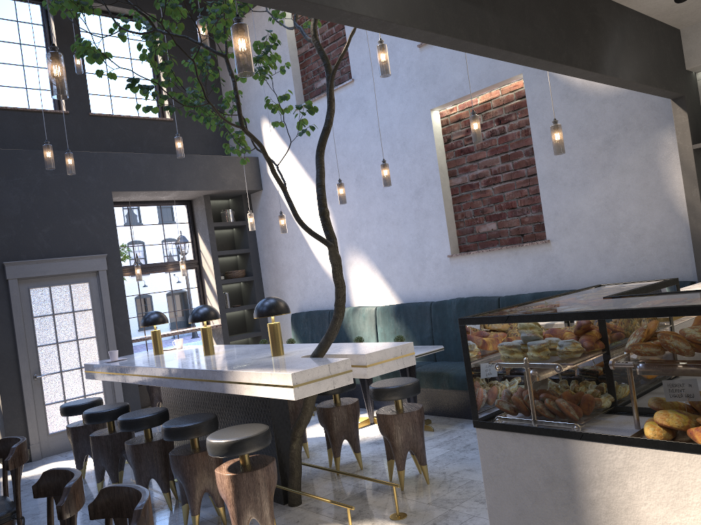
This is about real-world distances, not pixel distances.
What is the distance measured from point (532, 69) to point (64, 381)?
6055mm

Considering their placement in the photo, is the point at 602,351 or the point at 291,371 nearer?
the point at 602,351

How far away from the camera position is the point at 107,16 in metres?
8.76

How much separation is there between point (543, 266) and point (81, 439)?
4.53 m

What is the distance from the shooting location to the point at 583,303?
242 cm

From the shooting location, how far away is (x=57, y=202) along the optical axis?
7.15 m

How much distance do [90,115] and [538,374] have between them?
7766 millimetres

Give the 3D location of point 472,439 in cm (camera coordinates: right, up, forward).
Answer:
(105, -147, 519)

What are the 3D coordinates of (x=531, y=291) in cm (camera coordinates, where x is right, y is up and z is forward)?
(174, -22, 585)

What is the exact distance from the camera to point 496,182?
20.3 ft

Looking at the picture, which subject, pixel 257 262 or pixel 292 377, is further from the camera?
pixel 257 262

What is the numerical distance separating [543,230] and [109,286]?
5.10 m

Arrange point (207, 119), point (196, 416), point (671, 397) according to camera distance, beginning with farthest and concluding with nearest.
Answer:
point (196, 416), point (207, 119), point (671, 397)

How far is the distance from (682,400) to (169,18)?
30.3ft

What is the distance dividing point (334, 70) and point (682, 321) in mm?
2711

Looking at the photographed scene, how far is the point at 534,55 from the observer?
10.1 feet

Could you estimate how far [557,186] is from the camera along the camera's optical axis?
18.2 ft

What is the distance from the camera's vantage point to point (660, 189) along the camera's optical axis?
4.88 m

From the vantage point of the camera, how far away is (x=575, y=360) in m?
2.11

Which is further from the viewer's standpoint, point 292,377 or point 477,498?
point 477,498

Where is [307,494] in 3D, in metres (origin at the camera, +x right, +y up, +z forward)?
(-0.27, -1.43, 3.82)

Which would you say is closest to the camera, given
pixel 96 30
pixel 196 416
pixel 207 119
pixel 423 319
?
pixel 207 119

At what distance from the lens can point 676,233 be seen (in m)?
4.83
